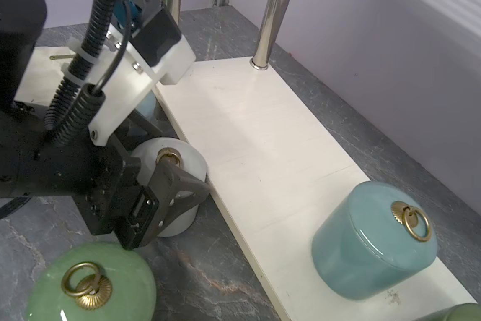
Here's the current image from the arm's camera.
the blue-grey canister located at <376, 244> - width: 98 mm
the white canister located at <149, 152> z-depth: 238 mm
Distance (the white canister located at <149, 152>, the blue-grey canister located at <376, 244>): 190 mm
